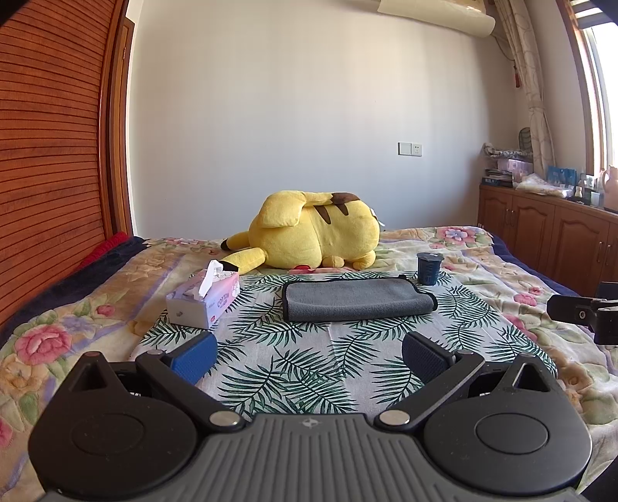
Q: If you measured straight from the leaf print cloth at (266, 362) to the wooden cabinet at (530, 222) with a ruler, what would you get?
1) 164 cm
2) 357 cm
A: 1
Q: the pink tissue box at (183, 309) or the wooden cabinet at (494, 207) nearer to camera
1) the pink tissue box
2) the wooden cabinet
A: 1
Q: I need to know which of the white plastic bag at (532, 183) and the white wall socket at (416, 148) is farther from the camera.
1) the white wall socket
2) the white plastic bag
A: 1
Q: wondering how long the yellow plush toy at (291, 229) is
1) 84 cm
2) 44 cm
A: 2
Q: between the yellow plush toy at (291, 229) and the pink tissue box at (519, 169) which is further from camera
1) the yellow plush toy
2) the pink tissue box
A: 2
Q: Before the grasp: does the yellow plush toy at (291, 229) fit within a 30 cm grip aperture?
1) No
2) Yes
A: 2
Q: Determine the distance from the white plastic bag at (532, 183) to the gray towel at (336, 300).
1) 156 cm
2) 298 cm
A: 1
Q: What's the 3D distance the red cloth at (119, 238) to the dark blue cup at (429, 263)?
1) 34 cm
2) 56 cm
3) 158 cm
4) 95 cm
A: 4
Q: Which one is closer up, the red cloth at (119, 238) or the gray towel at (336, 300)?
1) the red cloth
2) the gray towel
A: 2
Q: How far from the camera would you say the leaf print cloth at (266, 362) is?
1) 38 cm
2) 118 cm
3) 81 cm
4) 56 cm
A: 1
